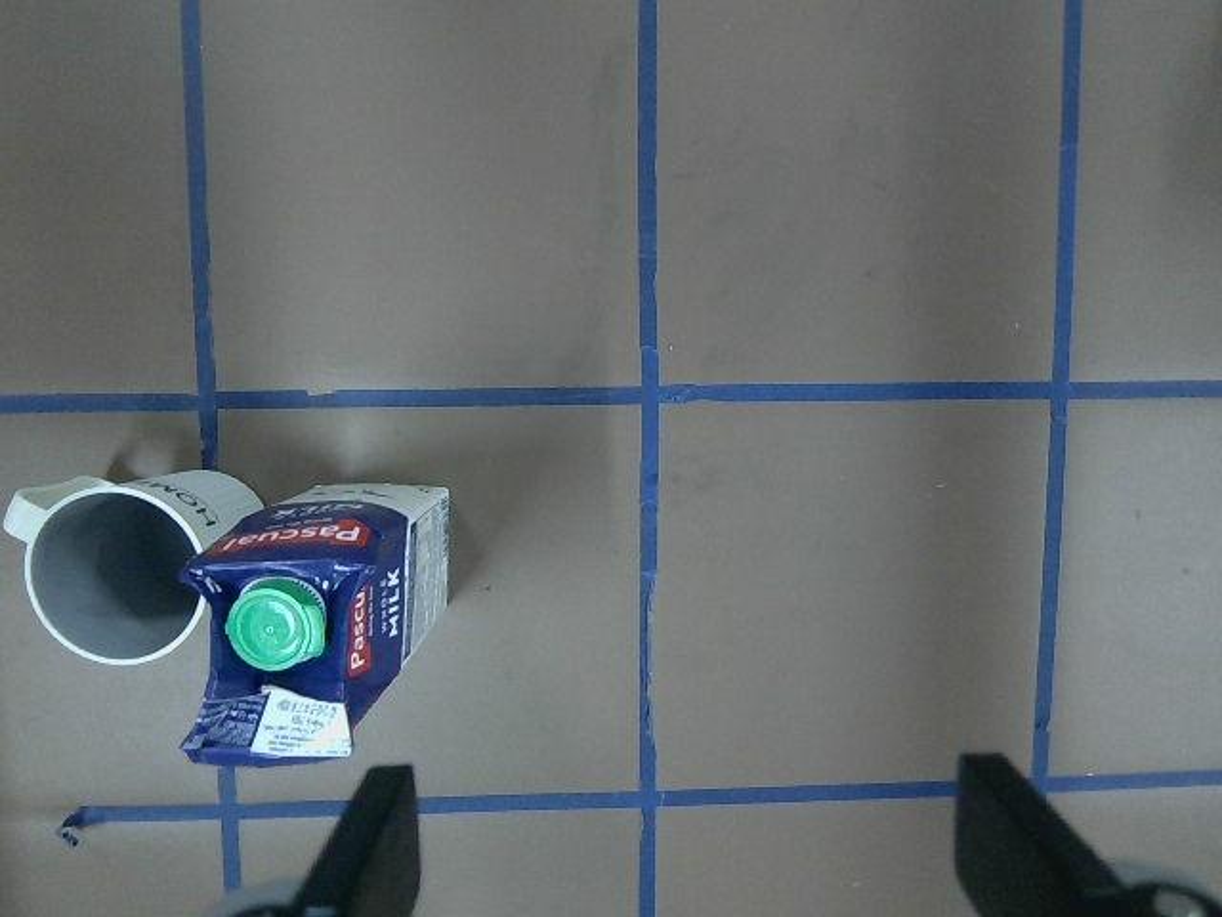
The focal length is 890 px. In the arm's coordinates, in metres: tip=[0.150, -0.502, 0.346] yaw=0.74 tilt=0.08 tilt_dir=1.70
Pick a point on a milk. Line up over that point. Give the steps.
Milk: pixel (308, 619)
Spot straight below the gripper: (609, 533)
Error right in the image ~ -0.112 m
Error up in the image ~ -0.003 m
Image right, in the arm's axes = (cos(yaw), sin(yaw)) = (cos(0.74), sin(0.74)) = (0.738, 0.674)
Image up, in the arm's axes = (-sin(yaw), cos(yaw)) = (-0.674, 0.738)
Move = error right * image right + error up * image up = -0.112 * (0.738, 0.674) + (-0.003) * (-0.674, 0.738) = (-0.081, -0.078) m
Target = tip + move = (0.150, -0.502) + (-0.081, -0.078) = (0.069, -0.580) m
Distance to move = sqrt((-0.081)**2 + (-0.078)**2) = 0.112 m
Already lined up (within 0.02 m)? 0.112 >= 0.02, so no
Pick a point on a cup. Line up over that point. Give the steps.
Cup: pixel (105, 575)
Spot straight below the gripper: (609, 533)
Error right in the image ~ -0.261 m
Error up in the image ~ -0.010 m
Image right, in the arm's axes = (cos(yaw), sin(yaw)) = (cos(0.74), sin(0.74)) = (0.738, 0.674)
Image up, in the arm's axes = (-sin(yaw), cos(yaw)) = (-0.674, 0.738)
Move = error right * image right + error up * image up = -0.261 * (0.738, 0.674) + (-0.010) * (-0.674, 0.738) = (-0.186, -0.183) m
Target = tip + move = (0.150, -0.502) + (-0.186, -0.183) = (-0.036, -0.685) m
Distance to move = sqrt((-0.186)**2 + (-0.183)**2) = 0.261 m
Already lined up (within 0.02 m)? 0.261 >= 0.02, so no
